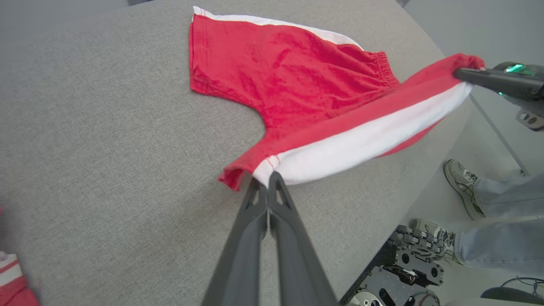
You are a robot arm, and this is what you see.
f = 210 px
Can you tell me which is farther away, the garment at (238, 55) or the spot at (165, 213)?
The garment at (238, 55).
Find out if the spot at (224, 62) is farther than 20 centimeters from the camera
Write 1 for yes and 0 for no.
1
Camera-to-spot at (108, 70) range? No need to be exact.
About 24 centimeters.
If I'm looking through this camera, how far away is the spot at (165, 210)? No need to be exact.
About 21 centimeters.
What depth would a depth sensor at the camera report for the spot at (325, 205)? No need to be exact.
About 27 centimeters.
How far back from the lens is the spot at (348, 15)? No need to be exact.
About 41 centimeters.
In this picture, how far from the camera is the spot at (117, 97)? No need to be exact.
About 23 centimeters.
